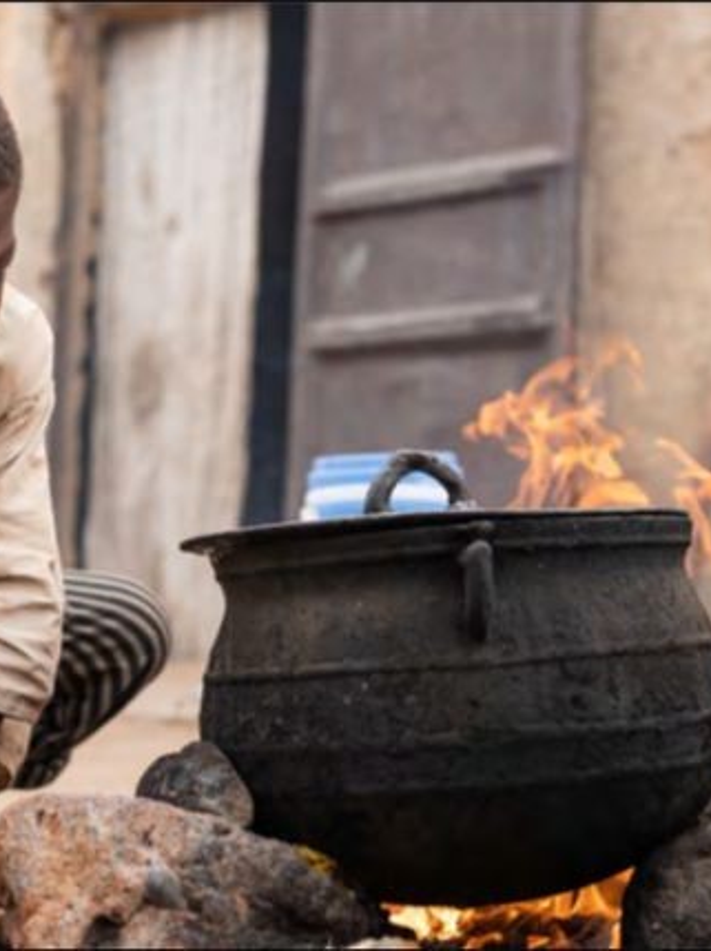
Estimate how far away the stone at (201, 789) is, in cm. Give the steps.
Edge pixels: (138, 779), (254, 814)
True span ≈ 12.8 cm
Span in the image = √((254 - 138)² + (814 - 779)²) = 121 px
Focal length ≈ 1910 px
Distance from the camera = focal length × true span / span in the image = 1910 × 12.8 / 121 = 202.0 cm
